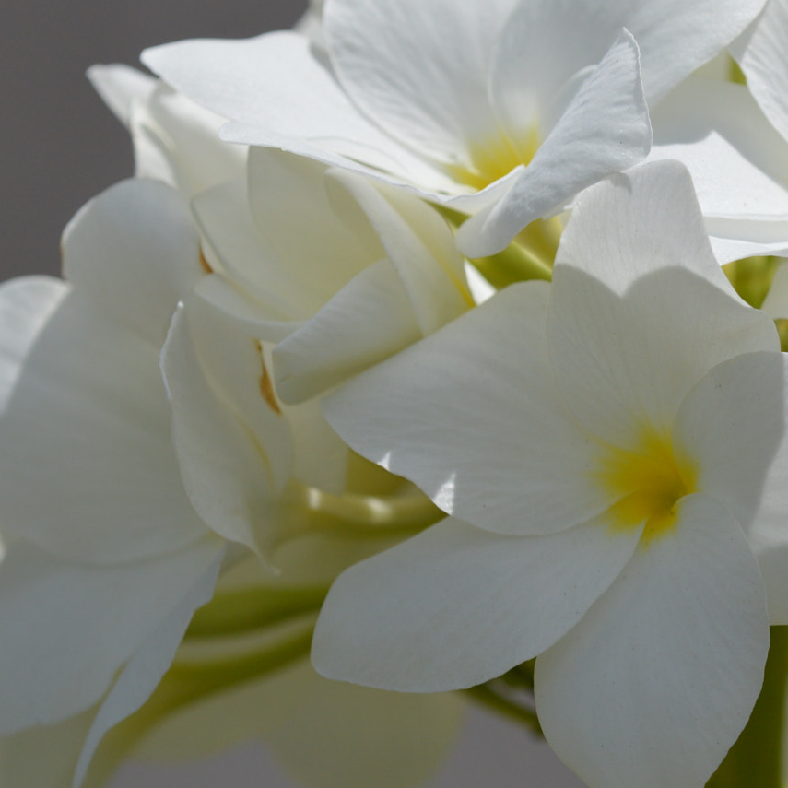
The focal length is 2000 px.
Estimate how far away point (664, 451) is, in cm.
22.8
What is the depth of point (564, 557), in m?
0.222
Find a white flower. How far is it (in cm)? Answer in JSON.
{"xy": [626, 498], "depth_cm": 22.9}
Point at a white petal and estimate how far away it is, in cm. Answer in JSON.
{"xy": [660, 668], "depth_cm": 20.8}
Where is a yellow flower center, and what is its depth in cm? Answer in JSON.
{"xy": [647, 483], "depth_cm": 23.0}
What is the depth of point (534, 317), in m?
0.228
